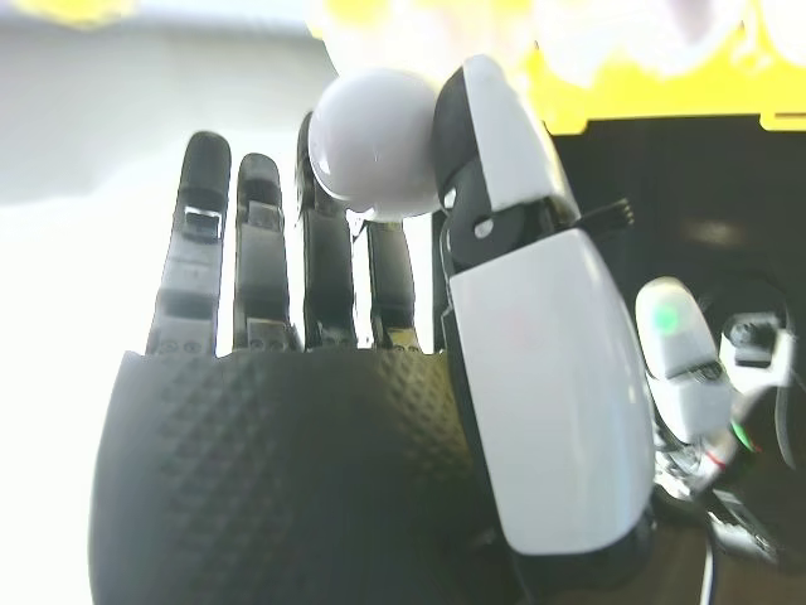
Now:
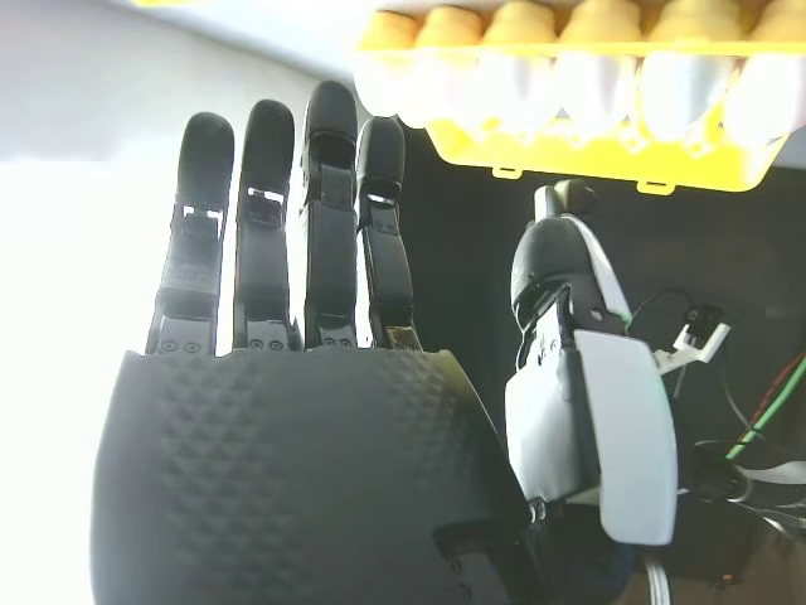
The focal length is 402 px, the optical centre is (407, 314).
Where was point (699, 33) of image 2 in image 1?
out of view
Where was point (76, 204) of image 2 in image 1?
[81, 254]
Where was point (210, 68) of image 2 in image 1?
[193, 67]
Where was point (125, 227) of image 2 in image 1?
[136, 266]
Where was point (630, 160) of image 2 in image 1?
[748, 86]
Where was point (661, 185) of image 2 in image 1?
[798, 117]
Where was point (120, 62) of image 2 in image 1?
[91, 89]
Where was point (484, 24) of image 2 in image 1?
out of view
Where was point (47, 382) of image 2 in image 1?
[94, 430]
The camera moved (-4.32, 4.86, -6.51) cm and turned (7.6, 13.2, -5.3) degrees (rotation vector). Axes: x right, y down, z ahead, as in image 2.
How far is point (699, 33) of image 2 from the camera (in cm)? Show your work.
In image 1: out of view, so can't triangulate
Depth by eye ≈ 16.7 cm
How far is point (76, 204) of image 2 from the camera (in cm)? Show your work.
In image 1: (81, 254)
Lens distortion: too large to triangulate
Depth by eye ≈ 29.2 cm
